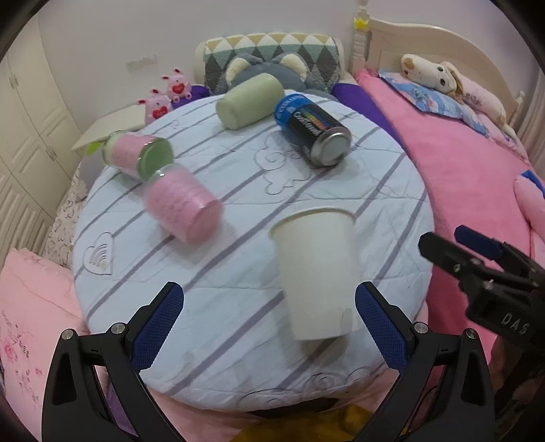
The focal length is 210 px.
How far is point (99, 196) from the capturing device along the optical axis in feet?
0.872

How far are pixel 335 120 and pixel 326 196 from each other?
0.323ft

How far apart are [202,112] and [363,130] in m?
0.310

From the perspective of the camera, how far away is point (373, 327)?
0.083 m

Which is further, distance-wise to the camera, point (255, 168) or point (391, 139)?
point (391, 139)

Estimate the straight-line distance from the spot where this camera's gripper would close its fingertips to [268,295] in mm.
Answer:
58

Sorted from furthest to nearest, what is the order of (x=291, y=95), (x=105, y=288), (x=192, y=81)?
(x=192, y=81), (x=291, y=95), (x=105, y=288)

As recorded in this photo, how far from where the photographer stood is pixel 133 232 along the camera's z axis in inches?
8.76

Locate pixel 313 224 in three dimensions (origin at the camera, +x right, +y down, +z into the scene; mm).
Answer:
(31, 1, 139)

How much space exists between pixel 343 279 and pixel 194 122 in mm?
374

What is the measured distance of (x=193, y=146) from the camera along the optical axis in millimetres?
308

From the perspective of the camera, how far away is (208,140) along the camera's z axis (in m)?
0.315

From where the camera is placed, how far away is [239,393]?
13.1cm

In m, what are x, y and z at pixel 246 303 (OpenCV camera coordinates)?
(-0.019, 0.071, 0.177)

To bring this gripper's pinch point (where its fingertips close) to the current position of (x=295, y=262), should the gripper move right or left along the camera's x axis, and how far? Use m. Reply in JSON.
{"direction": "right", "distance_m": 0.019}

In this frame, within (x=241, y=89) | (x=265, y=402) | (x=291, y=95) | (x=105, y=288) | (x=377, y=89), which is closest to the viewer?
(x=265, y=402)

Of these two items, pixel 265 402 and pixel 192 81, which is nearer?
pixel 265 402

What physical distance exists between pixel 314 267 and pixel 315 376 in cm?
9.9

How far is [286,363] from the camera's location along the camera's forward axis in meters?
0.145

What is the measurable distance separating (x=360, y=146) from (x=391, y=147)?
0.202 feet

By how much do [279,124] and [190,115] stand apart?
0.205 metres

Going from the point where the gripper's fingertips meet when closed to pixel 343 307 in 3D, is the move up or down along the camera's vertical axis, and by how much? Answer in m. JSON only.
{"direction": "down", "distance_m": 0.019}

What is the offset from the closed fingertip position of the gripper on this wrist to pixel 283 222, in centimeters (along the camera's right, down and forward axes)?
(1.1, -3.5, 1.9)

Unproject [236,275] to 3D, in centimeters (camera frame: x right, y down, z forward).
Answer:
(-3.0, 4.9, 19.2)

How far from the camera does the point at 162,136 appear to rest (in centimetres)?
33.7

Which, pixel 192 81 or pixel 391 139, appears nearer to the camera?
pixel 391 139

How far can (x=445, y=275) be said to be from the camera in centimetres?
39.0
